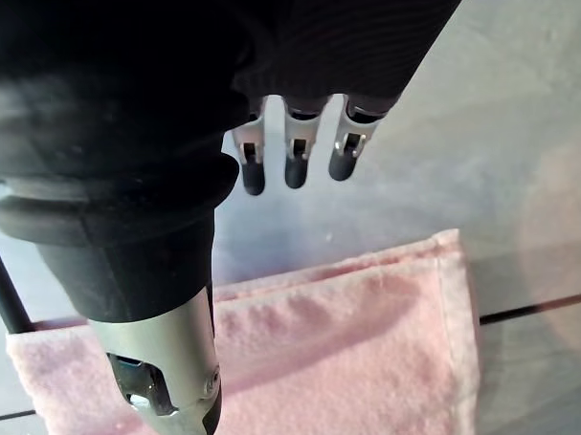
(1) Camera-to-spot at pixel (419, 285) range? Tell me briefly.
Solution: 30.6 centimetres or so.
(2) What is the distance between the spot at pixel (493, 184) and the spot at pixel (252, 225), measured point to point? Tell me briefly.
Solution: Just about 25.5 centimetres.
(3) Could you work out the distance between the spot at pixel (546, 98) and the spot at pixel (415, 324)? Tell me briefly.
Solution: That's roughly 25.8 centimetres.
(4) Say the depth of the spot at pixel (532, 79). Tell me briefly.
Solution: It's about 28.0 centimetres away.
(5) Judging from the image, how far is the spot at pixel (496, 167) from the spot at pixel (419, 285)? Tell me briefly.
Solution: Close to 14.4 centimetres.
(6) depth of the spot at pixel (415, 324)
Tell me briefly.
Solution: It's roughly 30.6 centimetres from the lens.
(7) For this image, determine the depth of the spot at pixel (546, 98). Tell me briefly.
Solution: Looks like 28.4 centimetres.
